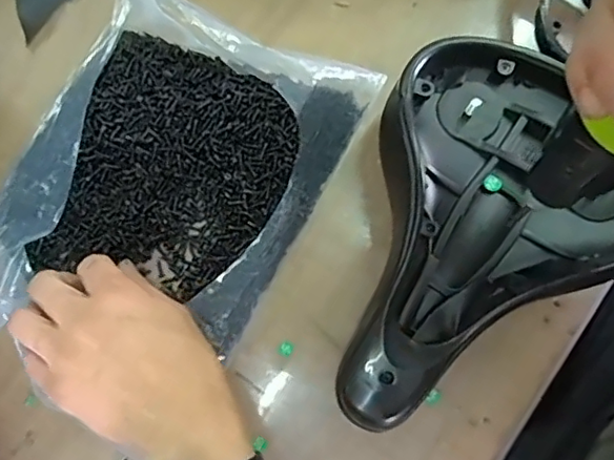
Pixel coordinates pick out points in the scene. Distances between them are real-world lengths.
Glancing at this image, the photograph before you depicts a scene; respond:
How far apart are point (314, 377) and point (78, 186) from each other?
20.7cm

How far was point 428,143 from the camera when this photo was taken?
0.376m

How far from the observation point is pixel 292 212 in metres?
0.400

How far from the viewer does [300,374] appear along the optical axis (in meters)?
0.395

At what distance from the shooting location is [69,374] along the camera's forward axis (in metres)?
0.313

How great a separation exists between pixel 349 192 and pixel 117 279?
172mm

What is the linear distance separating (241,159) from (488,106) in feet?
0.536

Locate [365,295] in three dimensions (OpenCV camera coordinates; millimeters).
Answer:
(39, 45, 408)

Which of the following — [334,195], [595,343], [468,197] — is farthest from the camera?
[595,343]

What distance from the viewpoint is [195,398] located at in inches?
12.08

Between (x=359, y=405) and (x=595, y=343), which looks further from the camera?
(x=595, y=343)

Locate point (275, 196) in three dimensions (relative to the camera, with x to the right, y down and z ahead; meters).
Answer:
(-0.022, -0.023, 0.402)

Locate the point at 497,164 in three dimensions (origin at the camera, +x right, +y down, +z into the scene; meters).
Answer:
(0.117, -0.041, 0.375)

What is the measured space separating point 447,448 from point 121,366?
21.6cm

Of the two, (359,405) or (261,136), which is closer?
(359,405)

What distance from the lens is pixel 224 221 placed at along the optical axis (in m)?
0.405

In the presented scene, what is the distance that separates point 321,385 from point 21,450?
19.9 cm

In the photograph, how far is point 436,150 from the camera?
0.378 metres

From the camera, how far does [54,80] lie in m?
0.427

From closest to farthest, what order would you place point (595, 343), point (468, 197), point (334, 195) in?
point (468, 197) < point (334, 195) < point (595, 343)

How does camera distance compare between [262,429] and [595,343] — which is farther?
[595,343]

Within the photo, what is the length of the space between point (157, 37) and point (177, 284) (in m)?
0.180

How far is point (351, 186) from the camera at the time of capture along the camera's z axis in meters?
0.418
